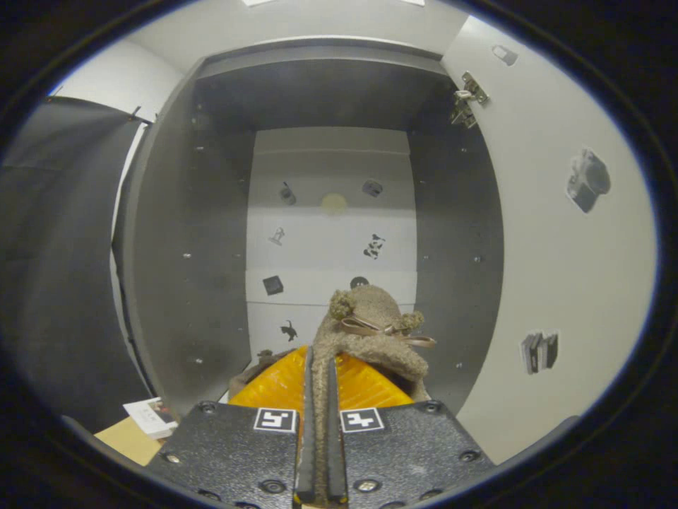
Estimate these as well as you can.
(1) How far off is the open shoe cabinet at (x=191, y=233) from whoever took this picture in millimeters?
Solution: Relative to the camera, the open shoe cabinet at (x=191, y=233) sits at a depth of 249 millimeters.
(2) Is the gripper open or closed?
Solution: Closed around a soft toy.
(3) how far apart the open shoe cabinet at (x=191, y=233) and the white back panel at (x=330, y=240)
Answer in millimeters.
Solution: Going straight from the open shoe cabinet at (x=191, y=233) to the white back panel at (x=330, y=240) covers 261 millimeters.
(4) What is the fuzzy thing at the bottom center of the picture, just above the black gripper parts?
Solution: It is a brown plush toy with a ribbon bow.
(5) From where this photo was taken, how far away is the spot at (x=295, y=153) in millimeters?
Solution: The distance between the lens and the spot at (x=295, y=153) is 456 millimeters.
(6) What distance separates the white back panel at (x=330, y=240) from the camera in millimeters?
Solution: The white back panel at (x=330, y=240) has a depth from the camera of 446 millimeters.
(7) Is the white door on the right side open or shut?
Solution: The white door is open.
